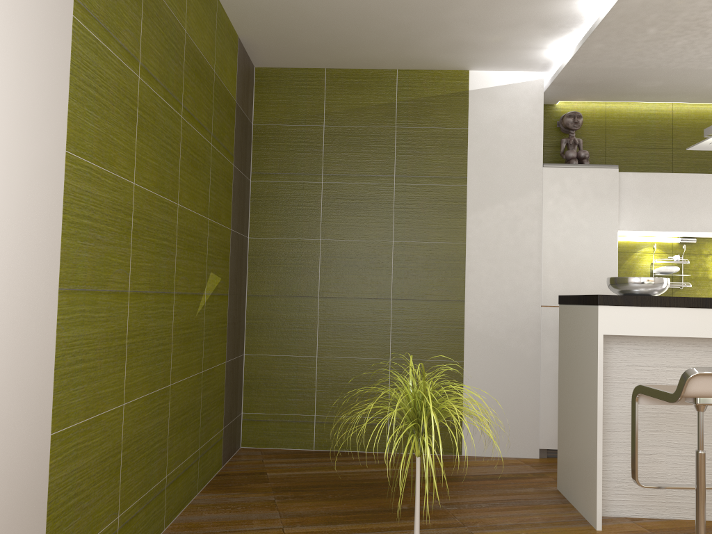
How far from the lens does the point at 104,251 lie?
2121mm

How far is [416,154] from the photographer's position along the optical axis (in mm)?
4444

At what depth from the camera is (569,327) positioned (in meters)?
3.47

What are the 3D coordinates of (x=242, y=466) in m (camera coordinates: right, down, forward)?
(-0.72, 1.26, 3.91)

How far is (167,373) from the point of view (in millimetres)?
2792

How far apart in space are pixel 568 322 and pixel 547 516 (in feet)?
3.43

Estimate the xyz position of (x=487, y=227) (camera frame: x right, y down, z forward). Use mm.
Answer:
(935, -285, 4401)

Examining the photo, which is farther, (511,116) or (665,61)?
(511,116)

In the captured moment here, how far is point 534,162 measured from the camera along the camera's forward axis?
14.5 feet

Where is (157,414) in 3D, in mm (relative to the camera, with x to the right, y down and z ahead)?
(-863, 639, 2680)

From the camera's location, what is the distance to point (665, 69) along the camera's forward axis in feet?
13.5

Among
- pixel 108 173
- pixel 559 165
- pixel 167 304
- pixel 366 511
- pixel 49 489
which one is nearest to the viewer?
pixel 49 489

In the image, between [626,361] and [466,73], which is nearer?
[626,361]

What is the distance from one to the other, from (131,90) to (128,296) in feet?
2.54

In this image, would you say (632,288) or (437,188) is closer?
(632,288)

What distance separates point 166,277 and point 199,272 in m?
0.50

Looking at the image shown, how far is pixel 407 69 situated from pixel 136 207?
2697 millimetres

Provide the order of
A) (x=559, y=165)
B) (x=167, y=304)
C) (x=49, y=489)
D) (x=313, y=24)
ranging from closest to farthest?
(x=49, y=489), (x=167, y=304), (x=313, y=24), (x=559, y=165)

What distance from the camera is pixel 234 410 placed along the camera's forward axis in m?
4.16

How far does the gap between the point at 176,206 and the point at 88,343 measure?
1000 mm

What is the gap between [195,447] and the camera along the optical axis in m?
3.26

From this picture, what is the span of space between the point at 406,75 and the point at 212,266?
2.07 m

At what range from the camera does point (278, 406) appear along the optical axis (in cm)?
438
